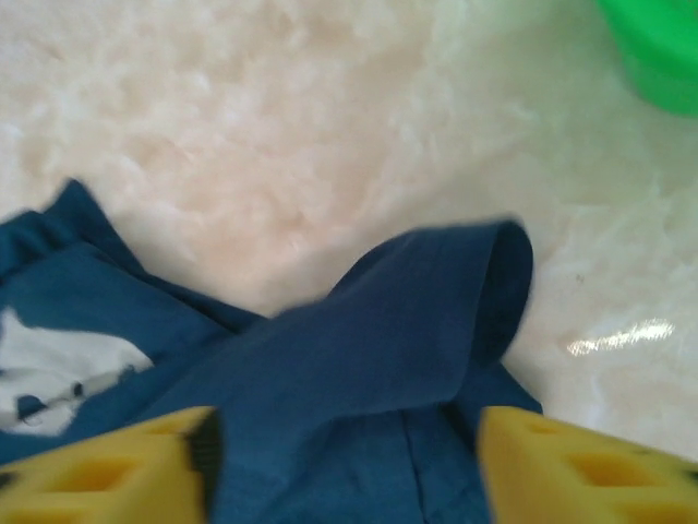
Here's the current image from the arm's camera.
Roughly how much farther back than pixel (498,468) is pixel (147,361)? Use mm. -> 200 mm
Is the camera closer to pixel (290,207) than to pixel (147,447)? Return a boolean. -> false
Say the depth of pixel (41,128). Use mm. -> 375 mm
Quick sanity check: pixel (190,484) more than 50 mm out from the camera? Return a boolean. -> true
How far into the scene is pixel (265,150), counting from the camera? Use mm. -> 289 mm
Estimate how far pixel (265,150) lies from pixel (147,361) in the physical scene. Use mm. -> 162 mm
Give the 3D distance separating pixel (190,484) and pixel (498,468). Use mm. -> 59 mm
